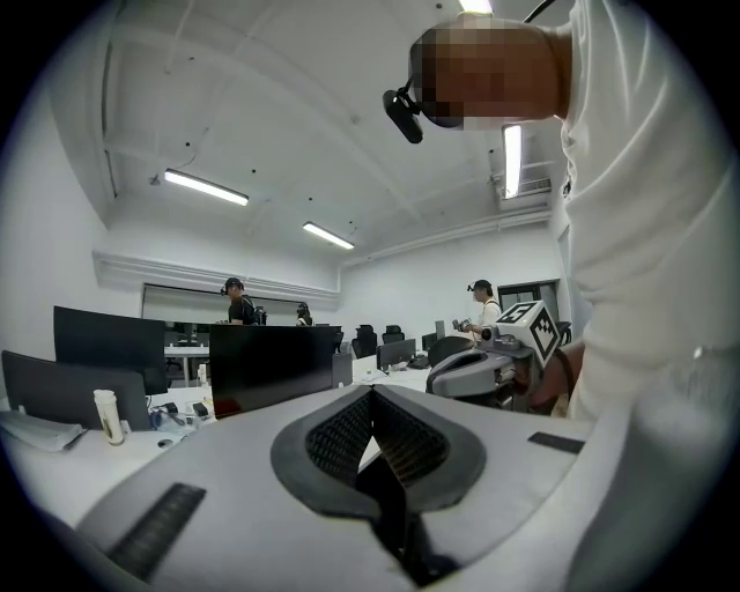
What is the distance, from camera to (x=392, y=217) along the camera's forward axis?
138.91 inches

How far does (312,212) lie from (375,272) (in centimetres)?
195.9

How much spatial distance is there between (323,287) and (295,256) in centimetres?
106.9

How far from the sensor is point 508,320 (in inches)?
8.36

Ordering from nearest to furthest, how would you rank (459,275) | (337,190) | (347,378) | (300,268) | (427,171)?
(347,378) < (427,171) < (337,190) < (459,275) < (300,268)

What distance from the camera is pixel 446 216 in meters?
3.311

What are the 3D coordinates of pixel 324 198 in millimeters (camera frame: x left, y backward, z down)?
(853, -2876, -1844)

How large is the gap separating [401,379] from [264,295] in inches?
136.55

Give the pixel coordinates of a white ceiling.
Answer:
(289, 104)

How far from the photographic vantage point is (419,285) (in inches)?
141.53

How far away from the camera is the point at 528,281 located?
2.511 meters

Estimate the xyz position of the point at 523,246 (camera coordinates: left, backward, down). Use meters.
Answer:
(-2.813, -2.585, -0.979)

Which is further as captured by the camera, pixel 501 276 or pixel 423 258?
pixel 423 258

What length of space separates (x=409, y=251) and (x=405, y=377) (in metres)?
3.018

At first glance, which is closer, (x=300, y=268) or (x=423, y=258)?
(x=423, y=258)

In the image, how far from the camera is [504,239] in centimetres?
277.1

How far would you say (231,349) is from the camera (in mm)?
553

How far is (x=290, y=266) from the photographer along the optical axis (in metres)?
3.885
